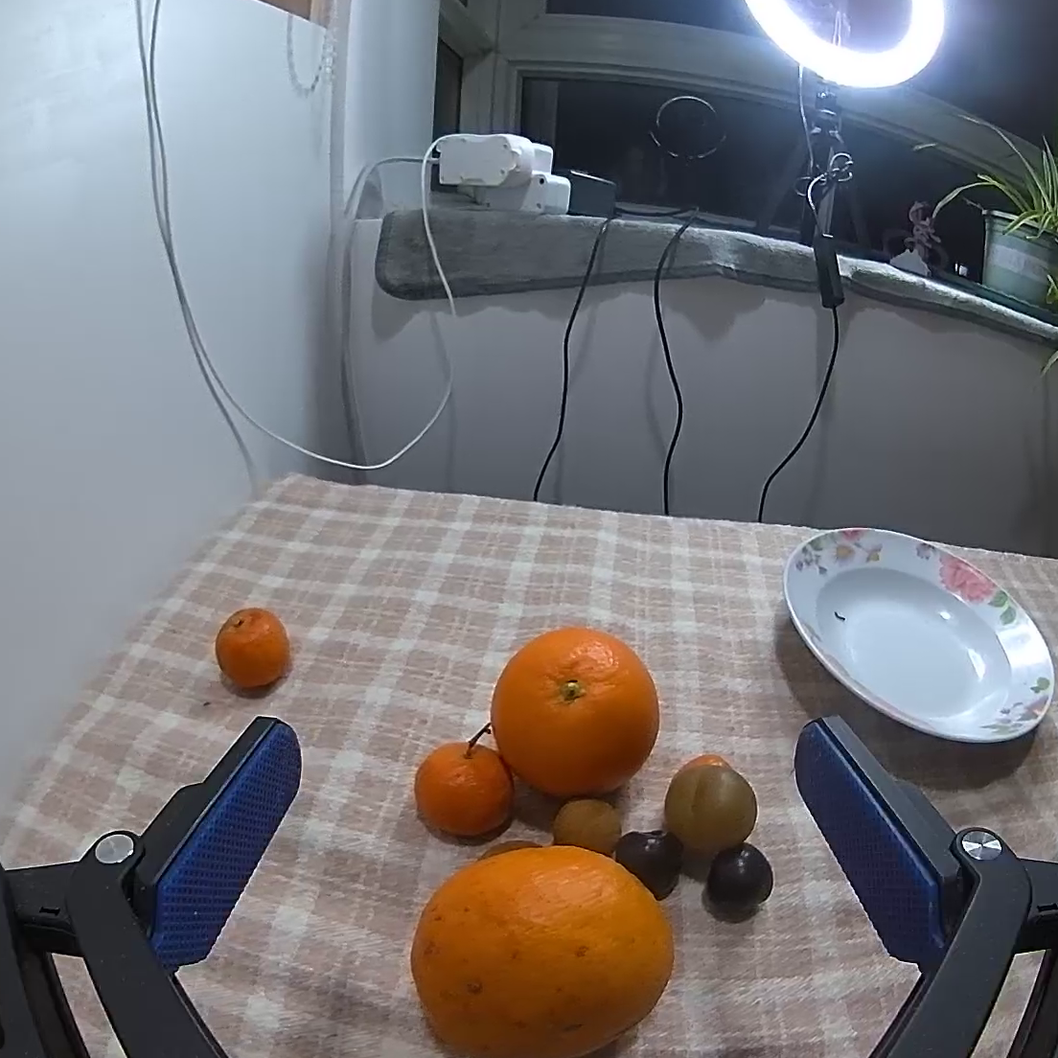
**Pretend the robot grabs the white flowered plate at 898,615 and brings it to the large orange at 573,701. Does the gripper carry it left or right in the frame?**
left

**to bring the white flowered plate at 898,615 to the large orange at 573,701, closer to camera or farther from camera?**
closer

**With an aperture of 0.13 m, is the gripper too narrow for the large orange at 573,701? Reply YES or NO.**
NO

